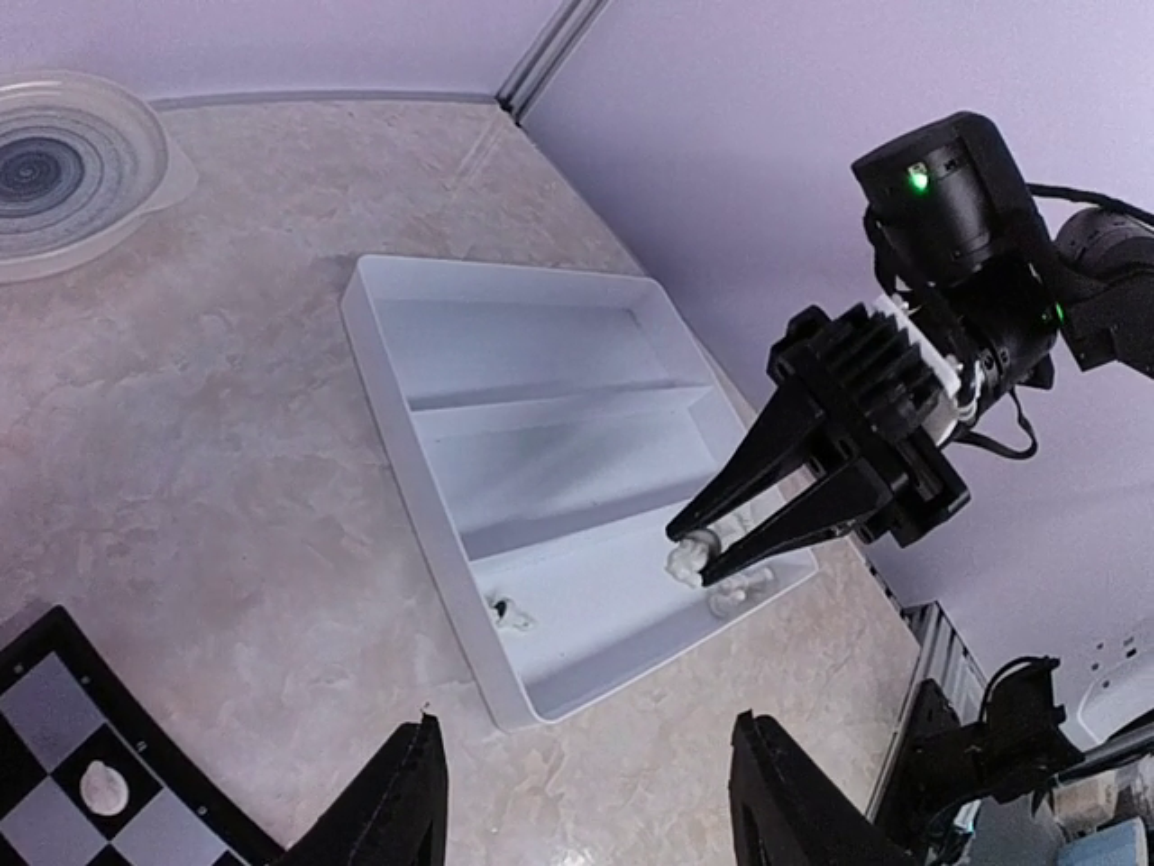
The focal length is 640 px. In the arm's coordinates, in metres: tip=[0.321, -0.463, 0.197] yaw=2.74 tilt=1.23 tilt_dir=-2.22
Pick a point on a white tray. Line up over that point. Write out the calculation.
White tray: at (554, 414)
Spot straight below the gripper: (326, 808)
Error right in the picture ≈ 0.097 m
Error up in the picture ≈ 0.243 m
Picture right, in the arm's axes = (cos(yaw), sin(yaw)) = (cos(2.74), sin(2.74)) = (-0.920, 0.391)
Picture up, in the arm's axes = (-sin(yaw), cos(yaw)) = (-0.391, -0.920)
Move = error right * picture right + error up * picture up = 0.097 * (-0.920, 0.391) + 0.243 * (-0.391, -0.920) = (-0.184, -0.186) m
New position = tip + move = (0.321, -0.463) + (-0.184, -0.186) = (0.137, -0.649) m
Distance to move = sqrt((-0.184)^2 + (-0.186)^2) = 0.262 m
Lined up before moving (within 0.02 m)? 0.262 >= 0.02, so no
